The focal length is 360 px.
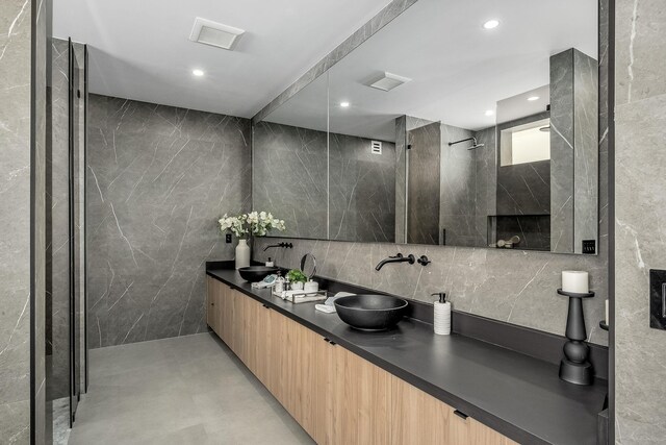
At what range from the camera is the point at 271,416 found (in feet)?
8.34

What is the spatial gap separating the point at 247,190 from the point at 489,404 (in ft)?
13.2

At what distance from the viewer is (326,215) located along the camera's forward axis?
10.3 feet

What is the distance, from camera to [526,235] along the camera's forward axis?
1.54 meters

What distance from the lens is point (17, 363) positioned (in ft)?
3.62

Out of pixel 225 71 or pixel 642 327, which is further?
pixel 225 71

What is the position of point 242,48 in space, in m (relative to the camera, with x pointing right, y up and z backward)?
(-0.70, 1.35, -2.83)

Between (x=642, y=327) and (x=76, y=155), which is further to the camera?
(x=76, y=155)

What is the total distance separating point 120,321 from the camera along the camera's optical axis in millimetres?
3965

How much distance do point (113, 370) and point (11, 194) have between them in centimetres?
283

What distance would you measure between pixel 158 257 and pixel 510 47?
3952 mm

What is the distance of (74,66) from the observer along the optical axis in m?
2.70

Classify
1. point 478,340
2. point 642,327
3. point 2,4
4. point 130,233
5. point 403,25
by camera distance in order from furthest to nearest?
point 130,233 > point 403,25 > point 478,340 > point 2,4 > point 642,327

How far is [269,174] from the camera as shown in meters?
4.17

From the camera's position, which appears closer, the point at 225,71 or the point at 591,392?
the point at 591,392

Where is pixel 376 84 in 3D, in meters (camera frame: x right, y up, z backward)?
(0.29, 0.92, -2.45)

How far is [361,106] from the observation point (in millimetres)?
2645

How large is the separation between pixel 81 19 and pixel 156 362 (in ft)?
9.57

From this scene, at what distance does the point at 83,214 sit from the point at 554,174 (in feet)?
10.4

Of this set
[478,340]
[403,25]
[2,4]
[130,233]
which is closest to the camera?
[2,4]

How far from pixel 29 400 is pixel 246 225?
350cm

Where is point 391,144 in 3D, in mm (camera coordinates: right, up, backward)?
(376, 499, -2332)

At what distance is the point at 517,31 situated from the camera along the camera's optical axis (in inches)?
62.1
